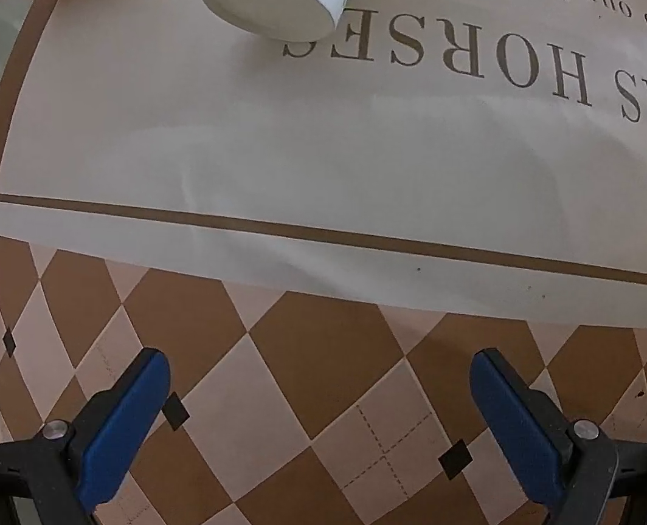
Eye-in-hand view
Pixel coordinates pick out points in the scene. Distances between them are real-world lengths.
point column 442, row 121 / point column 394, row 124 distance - 1.9 cm
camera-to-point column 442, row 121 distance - 13.5 cm
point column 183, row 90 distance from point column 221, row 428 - 14.9 cm
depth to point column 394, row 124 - 13.7 cm
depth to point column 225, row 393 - 14.4 cm
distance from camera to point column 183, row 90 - 14.7 cm
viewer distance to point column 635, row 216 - 12.5 cm
